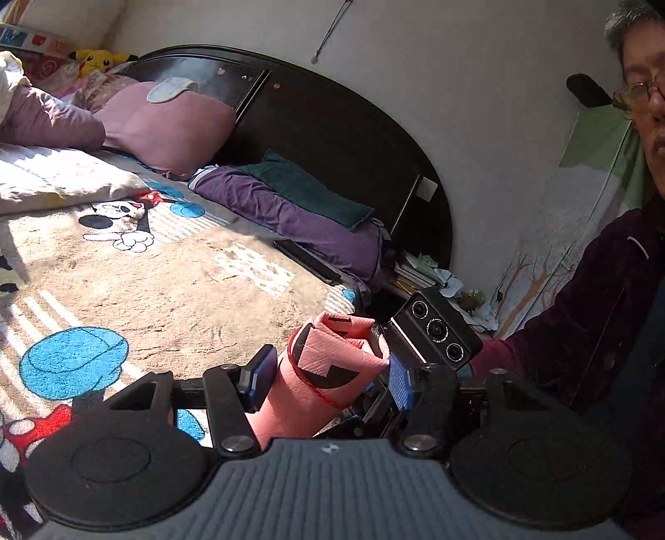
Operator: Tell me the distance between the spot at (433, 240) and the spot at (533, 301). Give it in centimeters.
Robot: The distance is about 48.3 centimeters.
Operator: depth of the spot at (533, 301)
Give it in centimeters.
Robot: Maybe 87.5 centimeters.
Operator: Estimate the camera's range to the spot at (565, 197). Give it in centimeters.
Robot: 92.4 centimeters from the camera.
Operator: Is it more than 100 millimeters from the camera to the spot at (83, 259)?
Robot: Yes
